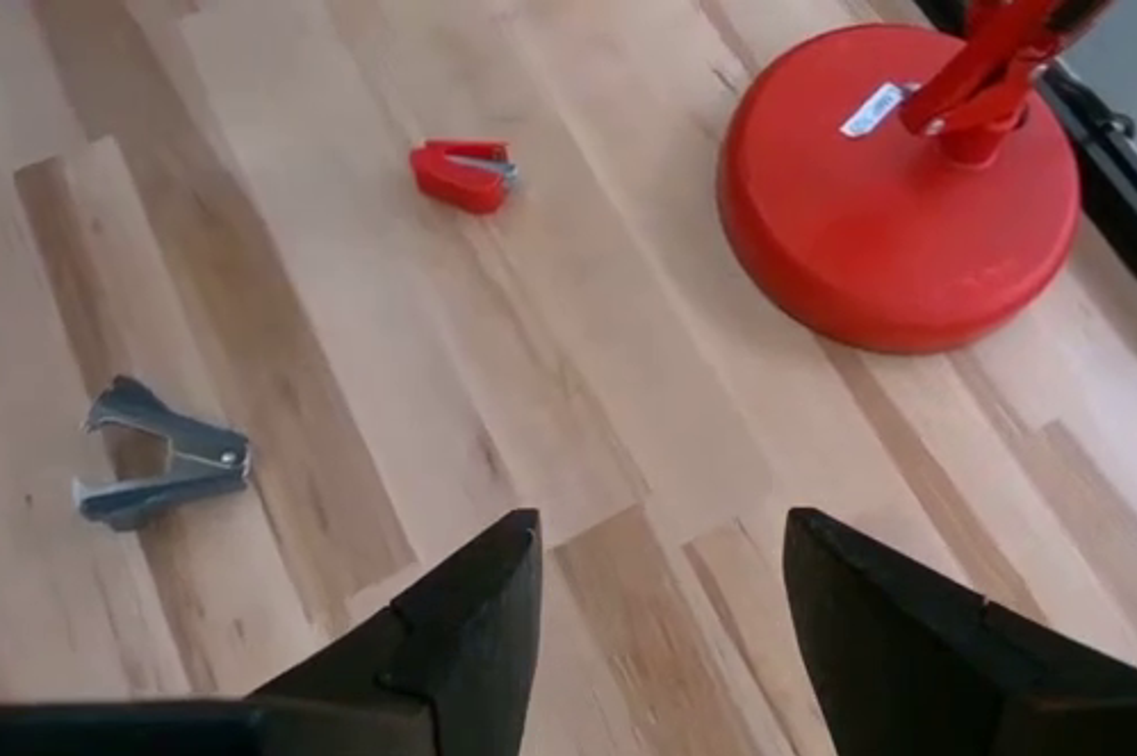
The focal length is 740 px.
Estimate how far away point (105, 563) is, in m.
0.268
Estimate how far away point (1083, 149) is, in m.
0.314
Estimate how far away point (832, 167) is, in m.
0.297
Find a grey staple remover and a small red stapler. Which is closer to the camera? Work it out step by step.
Grey staple remover: at (199, 442), depth ≈ 26.6 cm
Small red stapler: at (461, 176), depth ≈ 30.4 cm
Comparison: 26.6 < 30.4
Closer to the camera: grey staple remover
